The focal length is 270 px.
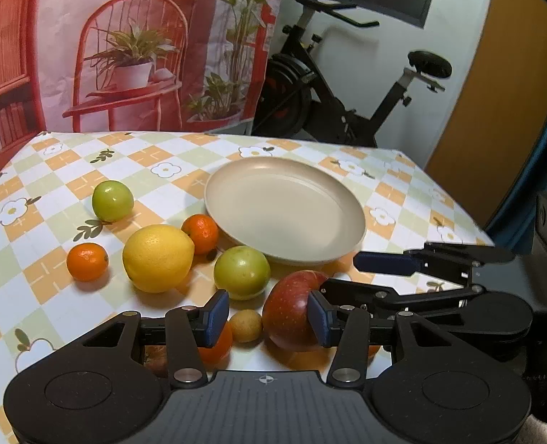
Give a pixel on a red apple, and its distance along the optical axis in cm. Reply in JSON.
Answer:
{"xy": [293, 309], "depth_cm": 15.4}

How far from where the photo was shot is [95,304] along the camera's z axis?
0.189m

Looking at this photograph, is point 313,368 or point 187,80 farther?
point 187,80

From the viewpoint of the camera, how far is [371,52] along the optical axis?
1186mm

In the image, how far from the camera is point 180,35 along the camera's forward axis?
0.727 m

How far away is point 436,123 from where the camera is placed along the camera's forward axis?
3.878 ft

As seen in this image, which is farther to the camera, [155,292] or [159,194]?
[159,194]

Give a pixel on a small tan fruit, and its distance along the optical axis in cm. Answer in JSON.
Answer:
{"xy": [247, 325], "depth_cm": 19.3}

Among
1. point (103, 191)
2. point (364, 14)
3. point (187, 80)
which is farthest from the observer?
point (364, 14)

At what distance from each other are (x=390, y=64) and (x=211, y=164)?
1.299 meters

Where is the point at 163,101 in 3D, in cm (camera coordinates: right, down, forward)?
(-39.5, -44.0, 85.0)

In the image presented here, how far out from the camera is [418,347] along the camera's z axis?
0.216 feet

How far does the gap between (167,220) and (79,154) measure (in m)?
0.238

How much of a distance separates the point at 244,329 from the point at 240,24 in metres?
1.158

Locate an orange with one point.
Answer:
[218, 345]

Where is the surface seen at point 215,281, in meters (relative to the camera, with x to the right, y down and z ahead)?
(-0.049, 0.049, 0.218)

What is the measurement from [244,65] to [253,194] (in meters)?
1.003

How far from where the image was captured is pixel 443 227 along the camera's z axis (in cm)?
40.1

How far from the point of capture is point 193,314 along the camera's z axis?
4.05 inches

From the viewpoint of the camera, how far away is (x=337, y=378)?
0.190 ft
